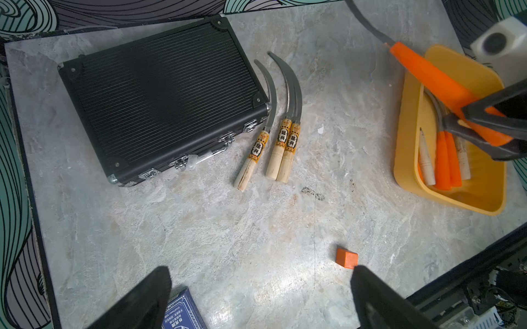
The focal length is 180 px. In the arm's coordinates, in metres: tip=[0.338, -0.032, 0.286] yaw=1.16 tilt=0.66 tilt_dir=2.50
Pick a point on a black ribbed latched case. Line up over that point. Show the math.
Black ribbed latched case: pixel (165, 94)
Spot straight below the gripper: (235, 220)
Offset right in the picture ≈ -0.126 m
Offset up in the picture ≈ 0.205 m
Picture right, in the arm's axes = (cos(yaw), sin(yaw)) = (cos(1.16), sin(1.16)) = (0.399, 0.917)
Picture up, in the arm's axes = (-sin(yaw), cos(yaw)) = (-0.917, 0.399)
Move = offset right × picture right + offset up × picture up = -0.126 × (0.399, 0.917) + 0.205 × (-0.917, 0.399) = (-0.238, -0.034) m
New position = tip + move = (0.338, -0.032) + (-0.238, -0.034) = (0.100, -0.066) m
Length of the move = √((-0.238)² + (-0.034)²) = 0.240 m
Already lined up (within 0.02 m)? 0.240 ≥ 0.02, so no
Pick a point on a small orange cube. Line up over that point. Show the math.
Small orange cube: pixel (346, 259)
Spot straight below the gripper: (235, 220)
Offset right in the picture ≈ 0.223 m
Offset up in the picture ≈ -0.074 m
Picture right, in the arm's axes = (cos(yaw), sin(yaw)) = (cos(1.16), sin(1.16)) = (0.399, 0.917)
Picture up, in the arm's axes = (-sin(yaw), cos(yaw)) = (-0.917, 0.399)
Move = offset right × picture right + offset up × picture up = 0.223 × (0.399, 0.917) + (-0.074) × (-0.917, 0.399) = (0.157, 0.175) m
New position = tip + move = (0.338, -0.032) + (0.157, 0.175) = (0.495, 0.143) m
Length of the move = √(0.157² + 0.175²) = 0.235 m
Already lined up (within 0.02 m)? 0.235 ≥ 0.02, so no
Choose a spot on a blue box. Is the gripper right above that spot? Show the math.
Blue box: pixel (182, 313)
Spot straight below the gripper: (235, 220)
Offset right in the picture ≈ -0.088 m
Offset up in the picture ≈ -0.140 m
Picture right, in the arm's axes = (cos(yaw), sin(yaw)) = (cos(1.16), sin(1.16)) = (0.399, 0.917)
Picture up, in the arm's axes = (-sin(yaw), cos(yaw)) = (-0.917, 0.399)
Move = offset right × picture right + offset up × picture up = -0.088 × (0.399, 0.917) + (-0.140) × (-0.917, 0.399) = (0.093, -0.137) m
New position = tip + move = (0.338, -0.032) + (0.093, -0.137) = (0.431, -0.169) m
Length of the move = √(0.093² + (-0.137)²) = 0.166 m
Lined up (within 0.02 m)? 0.166 ≥ 0.02, so no
